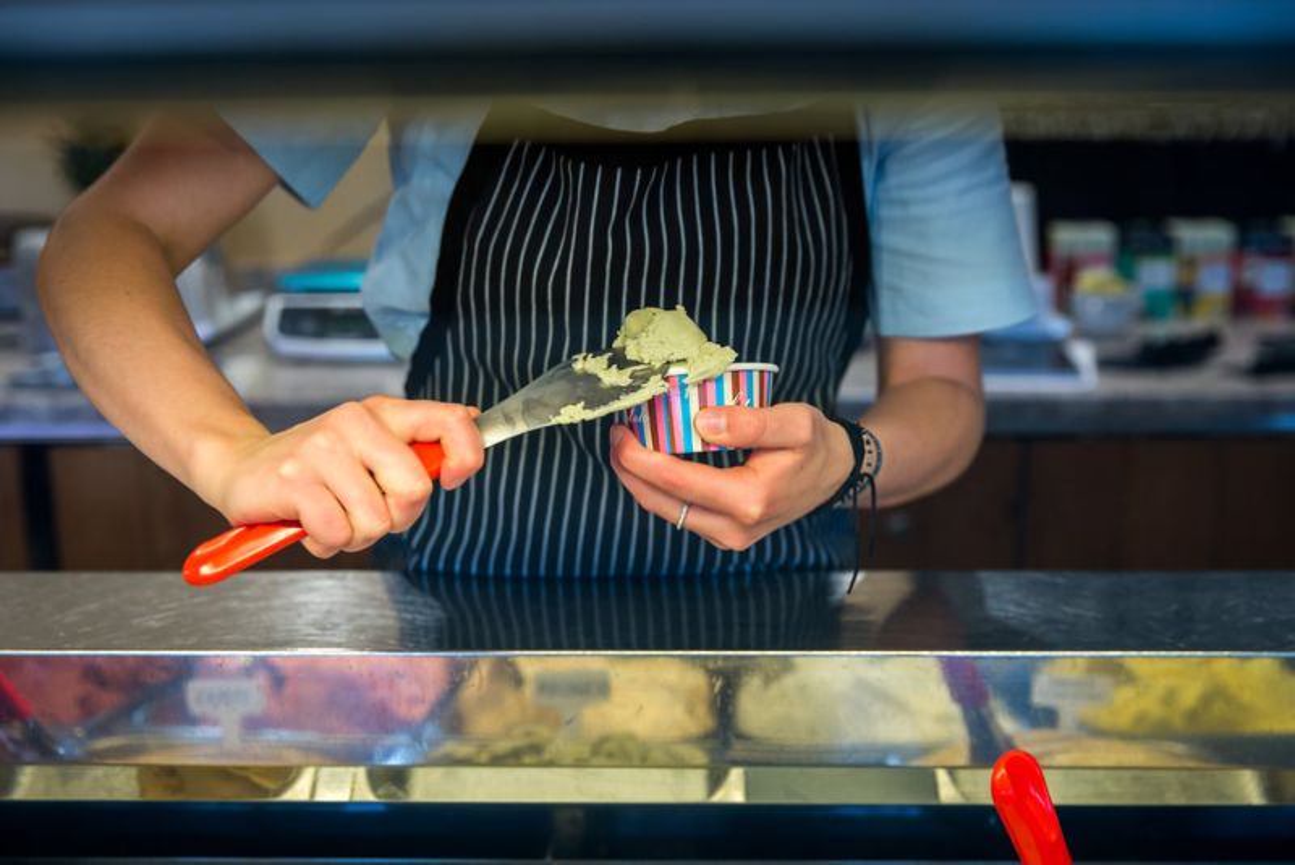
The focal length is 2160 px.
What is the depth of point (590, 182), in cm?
129.8
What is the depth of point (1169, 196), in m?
2.863
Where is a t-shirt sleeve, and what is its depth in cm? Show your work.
Position in the image: (941, 222)
Endpoints: (920, 109), (960, 334)
Span in the image = √((960 − 920)² + (334 − 109)²) = 229 px
Physical span ≈ 14.2 cm
Distance from the camera = focal length × physical span / span in the image = 2160 × 14.2 / 229 = 133.9 cm
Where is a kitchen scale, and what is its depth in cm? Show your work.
Position in the image: (322, 315)
Endpoints: (271, 295), (390, 352)
Span in the image = √((390 − 271)² + (352 − 295)²) = 132 px
Physical span ≈ 14.0 cm
Distance from the camera = focal length × physical span / span in the image = 2160 × 14.0 / 132 = 229.1 cm
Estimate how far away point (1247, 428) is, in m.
2.202
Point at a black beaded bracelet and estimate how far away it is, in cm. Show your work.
Position in the image: (860, 483)
Endpoints: (853, 588), (857, 423)
Span in the image = √((857 − 853)² + (588 − 423)²) = 165 px
Physical span ≈ 9.5 cm
Distance from the camera = focal length × physical span / span in the image = 2160 × 9.5 / 165 = 124.4 cm
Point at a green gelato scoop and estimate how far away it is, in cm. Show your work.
Position in the image: (651, 353)
Endpoints: (554, 415), (704, 334)
Span in the image = √((704 − 554)² + (415 − 334)²) = 170 px
Physical span ≈ 8.4 cm
Distance from the camera = focal length × physical span / span in the image = 2160 × 8.4 / 170 = 106.7 cm
